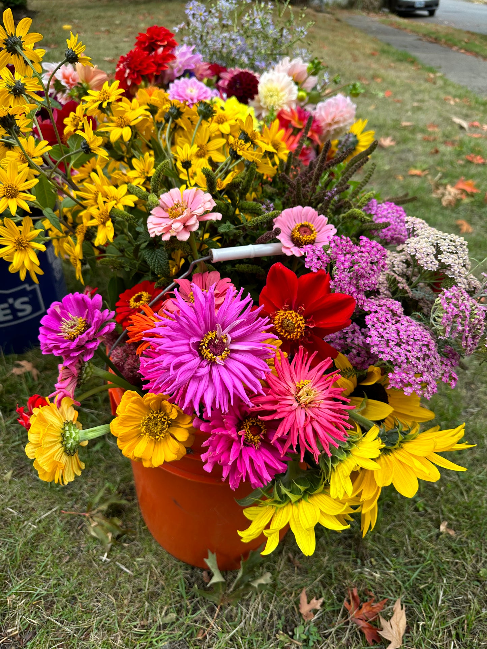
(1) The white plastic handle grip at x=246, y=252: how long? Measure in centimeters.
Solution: 7.5
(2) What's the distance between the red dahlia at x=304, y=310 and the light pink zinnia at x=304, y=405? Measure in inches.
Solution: 4.7
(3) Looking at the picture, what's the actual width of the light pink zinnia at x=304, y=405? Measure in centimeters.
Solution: 10.2
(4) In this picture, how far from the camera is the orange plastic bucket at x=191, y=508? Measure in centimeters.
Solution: 78.1
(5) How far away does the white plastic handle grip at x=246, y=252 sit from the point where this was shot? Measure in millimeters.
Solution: 633
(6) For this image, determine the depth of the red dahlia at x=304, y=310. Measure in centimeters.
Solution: 62.5
